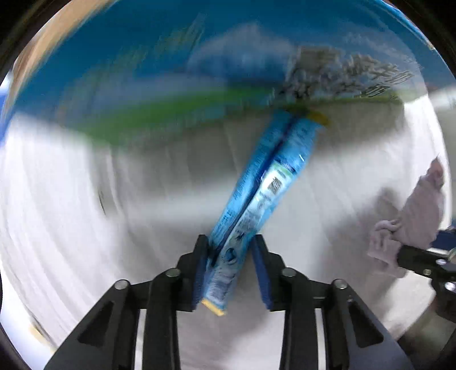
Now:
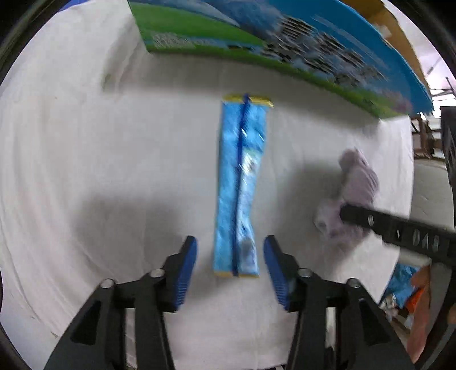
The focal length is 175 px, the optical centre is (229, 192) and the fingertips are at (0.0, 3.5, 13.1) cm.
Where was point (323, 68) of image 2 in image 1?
[349, 89]
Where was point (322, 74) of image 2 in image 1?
[347, 94]
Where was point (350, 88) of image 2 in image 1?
[377, 94]
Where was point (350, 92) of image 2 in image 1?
[376, 96]
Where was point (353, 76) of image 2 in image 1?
[382, 85]
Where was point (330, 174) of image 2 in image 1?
[382, 205]
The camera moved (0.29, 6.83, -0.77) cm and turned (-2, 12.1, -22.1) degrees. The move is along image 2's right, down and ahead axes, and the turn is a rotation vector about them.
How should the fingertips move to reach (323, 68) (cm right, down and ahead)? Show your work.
Match in image 1: (349, 89)
Lens distortion: too large to triangulate
Depth by eye ≈ 11.8 cm
Right of the camera ≈ 9.1 cm
Down from the camera ≈ -12.0 cm
Offset = (right, down, depth) − fingertips = (9.1, -12.0, 11.8) − (0.0, 3.5, 13.1) = (9.1, -15.5, -1.3) cm
Would the fingertips close on that exact spot? no
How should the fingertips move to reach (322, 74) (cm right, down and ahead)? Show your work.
Match in image 1: (347, 94)
Lens distortion: too large to triangulate
Depth by eye ≈ 12.7 cm
Right of the camera ≈ 9.4 cm
Down from the camera ≈ -11.9 cm
Offset = (right, down, depth) − fingertips = (9.4, -11.9, 12.7) − (0.0, 3.5, 13.1) = (9.4, -15.4, -0.4) cm
Would the fingertips close on that exact spot? no
